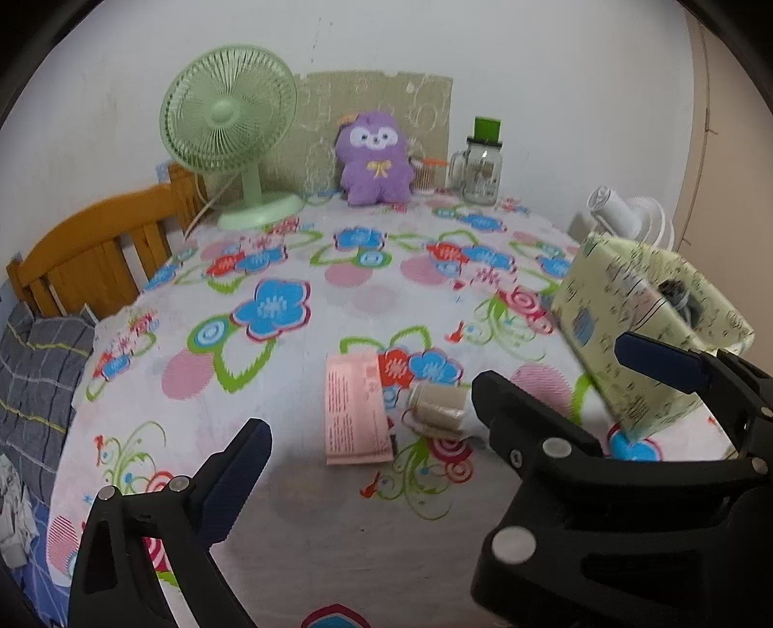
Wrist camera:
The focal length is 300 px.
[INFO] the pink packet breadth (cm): 3.7
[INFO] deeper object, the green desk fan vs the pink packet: green desk fan
